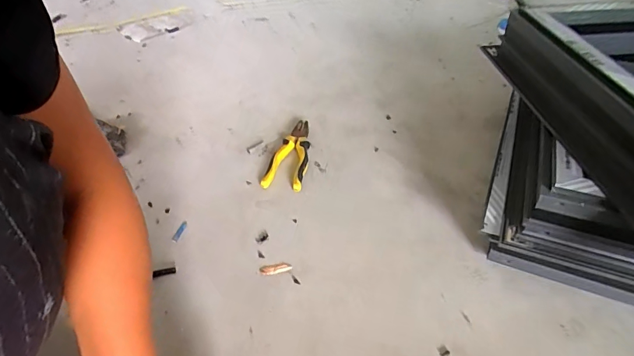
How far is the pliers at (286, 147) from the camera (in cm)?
75.5
